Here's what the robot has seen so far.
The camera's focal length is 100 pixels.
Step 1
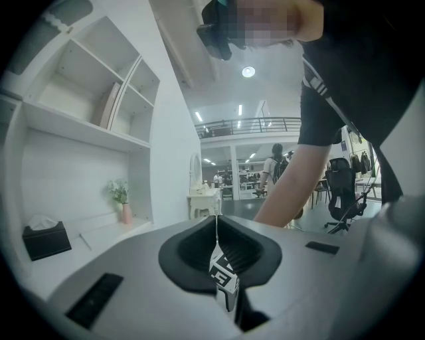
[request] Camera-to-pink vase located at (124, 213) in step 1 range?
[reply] About 0.46 metres
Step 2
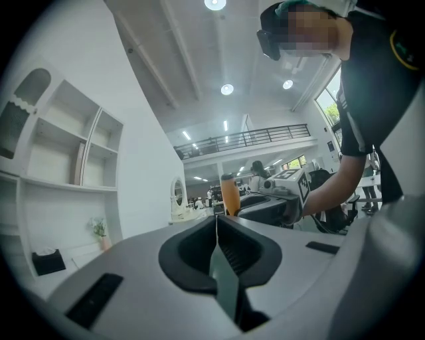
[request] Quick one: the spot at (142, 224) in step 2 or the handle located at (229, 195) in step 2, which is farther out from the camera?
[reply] The spot at (142, 224) in step 2
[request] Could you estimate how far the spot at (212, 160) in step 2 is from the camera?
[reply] About 4.53 metres
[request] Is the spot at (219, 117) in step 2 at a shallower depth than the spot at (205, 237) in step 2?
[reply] No
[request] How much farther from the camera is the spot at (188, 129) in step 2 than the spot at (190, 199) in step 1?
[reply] 3.22 metres
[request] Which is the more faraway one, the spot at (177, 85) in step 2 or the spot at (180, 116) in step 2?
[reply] The spot at (180, 116) in step 2
